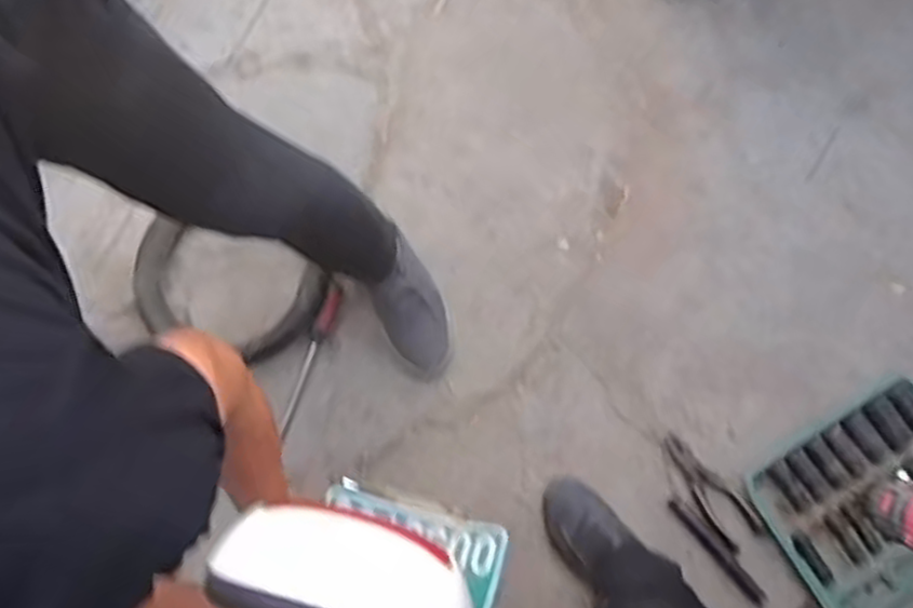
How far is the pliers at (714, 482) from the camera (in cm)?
118.9
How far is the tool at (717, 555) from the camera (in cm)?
115.9
